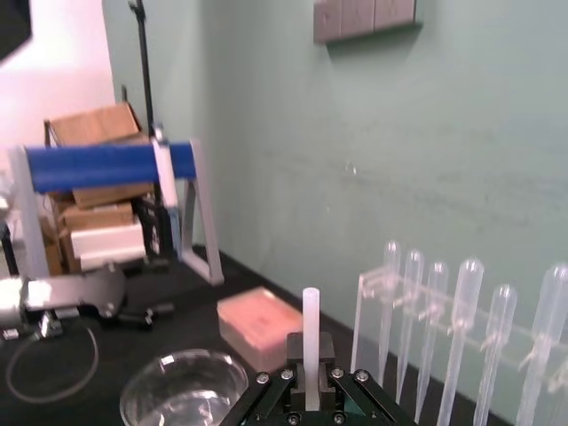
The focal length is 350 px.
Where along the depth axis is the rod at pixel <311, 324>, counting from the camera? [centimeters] 15
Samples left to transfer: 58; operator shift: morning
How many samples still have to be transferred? 58 samples
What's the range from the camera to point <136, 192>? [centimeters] 185
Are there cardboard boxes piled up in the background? Yes, some brown cardboard boxes are stacked in the background.
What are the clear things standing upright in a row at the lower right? They are clear plastic droppers, or transfer pipettes, standing in a rack.
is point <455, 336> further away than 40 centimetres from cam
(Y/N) N
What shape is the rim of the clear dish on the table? The rim of the clear dish is round.
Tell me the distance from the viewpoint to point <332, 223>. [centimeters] 92
